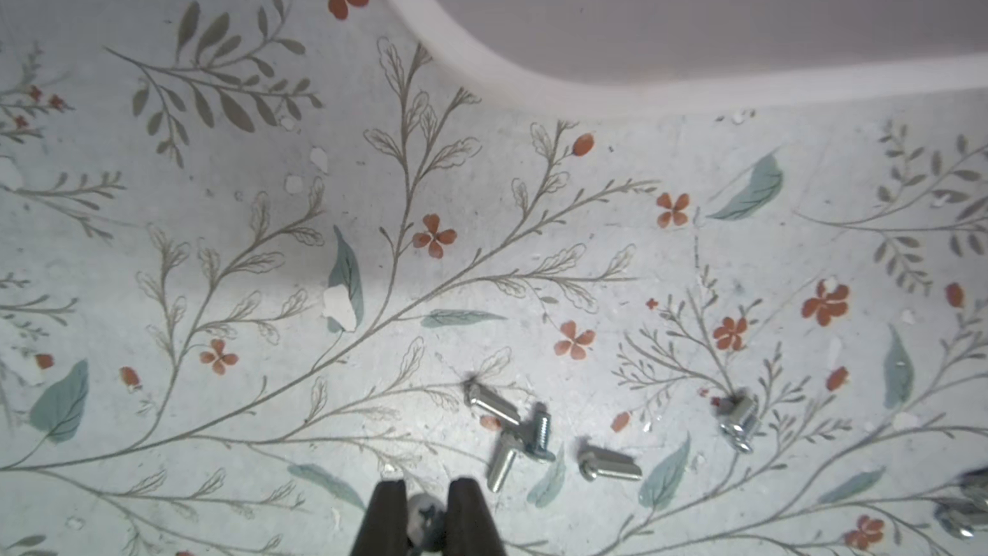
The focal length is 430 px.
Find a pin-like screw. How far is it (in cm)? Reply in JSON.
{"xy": [602, 463], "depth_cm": 15.9}
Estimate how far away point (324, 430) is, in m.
0.160
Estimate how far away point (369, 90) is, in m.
0.139
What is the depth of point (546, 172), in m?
0.144
